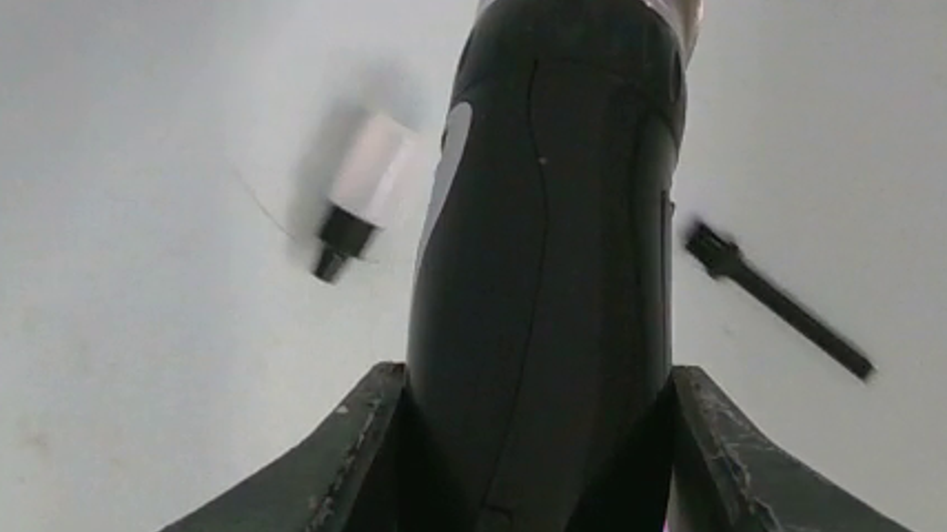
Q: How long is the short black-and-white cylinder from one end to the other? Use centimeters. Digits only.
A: 5.4
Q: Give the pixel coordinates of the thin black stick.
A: (777, 300)
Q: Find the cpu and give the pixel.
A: Can't see any cpu
